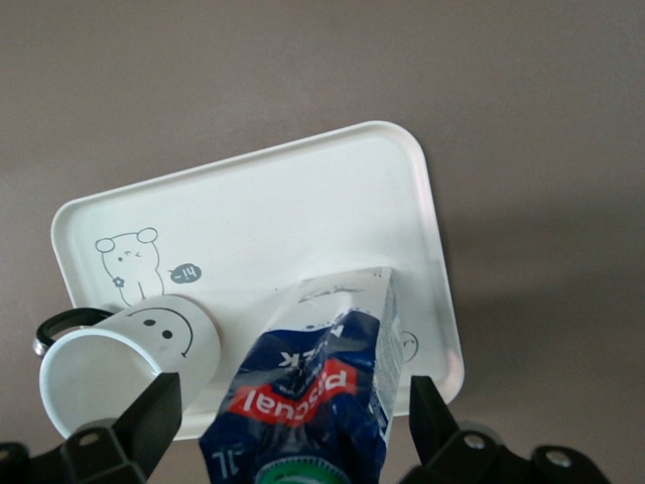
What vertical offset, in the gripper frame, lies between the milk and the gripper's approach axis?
About 10 mm up.

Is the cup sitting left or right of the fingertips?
Left for the cup.

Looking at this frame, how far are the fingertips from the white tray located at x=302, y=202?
About 159 mm straight-line.

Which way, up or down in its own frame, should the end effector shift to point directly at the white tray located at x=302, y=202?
It's up in the gripper's frame.

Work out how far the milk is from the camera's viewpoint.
It's 143 mm away.

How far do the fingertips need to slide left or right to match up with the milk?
Something like 7 mm right.

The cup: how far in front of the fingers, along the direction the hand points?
Roughly 148 mm ahead of the tips.

